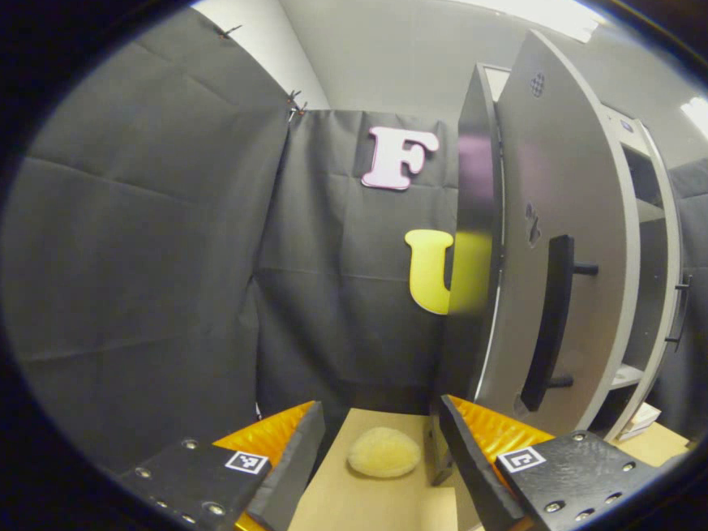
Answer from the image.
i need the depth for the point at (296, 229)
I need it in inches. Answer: 34.4 in
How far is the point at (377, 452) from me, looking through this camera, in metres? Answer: 0.462 m
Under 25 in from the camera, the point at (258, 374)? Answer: no
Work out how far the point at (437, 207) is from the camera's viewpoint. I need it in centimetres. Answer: 87.1 cm
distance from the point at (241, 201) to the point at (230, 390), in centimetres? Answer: 68.4 cm
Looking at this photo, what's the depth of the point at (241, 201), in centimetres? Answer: 76.1 cm
